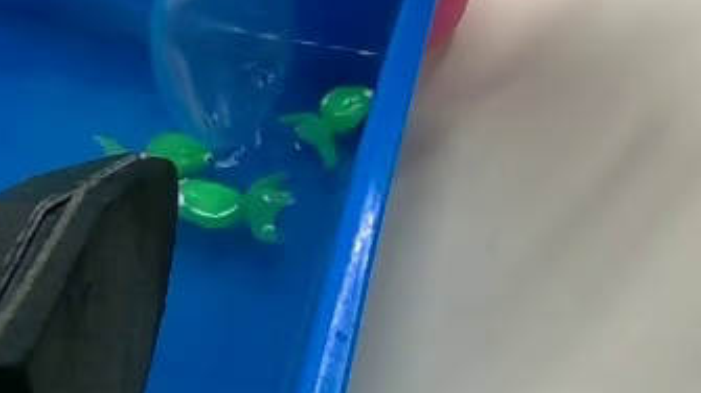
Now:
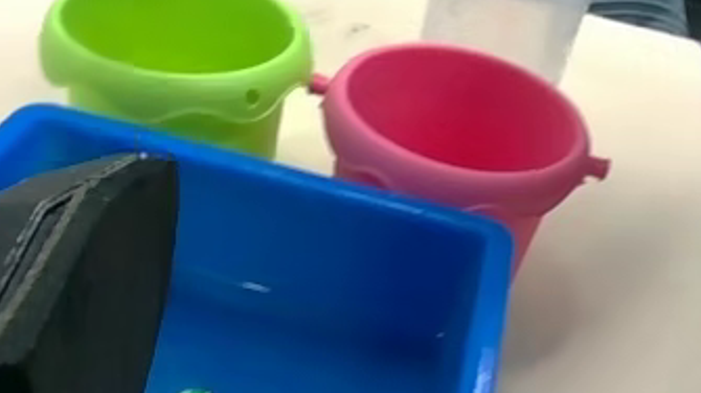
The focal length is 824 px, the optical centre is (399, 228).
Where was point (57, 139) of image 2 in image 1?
out of view
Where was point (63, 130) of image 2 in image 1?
out of view
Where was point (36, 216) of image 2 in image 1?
on the gripper
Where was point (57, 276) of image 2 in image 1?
on the gripper
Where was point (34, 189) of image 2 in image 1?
on the gripper
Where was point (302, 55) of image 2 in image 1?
out of view
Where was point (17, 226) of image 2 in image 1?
on the gripper
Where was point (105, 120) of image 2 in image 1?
out of view
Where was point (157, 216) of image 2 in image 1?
on the gripper
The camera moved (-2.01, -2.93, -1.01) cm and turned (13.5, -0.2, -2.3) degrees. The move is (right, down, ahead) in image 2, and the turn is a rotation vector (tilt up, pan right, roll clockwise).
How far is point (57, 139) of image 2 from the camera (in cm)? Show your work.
In image 1: out of view, so can't triangulate
Depth by eye ≈ 29.1 cm
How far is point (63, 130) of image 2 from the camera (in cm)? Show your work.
In image 1: out of view, so can't triangulate
Depth by eye ≈ 29.0 cm
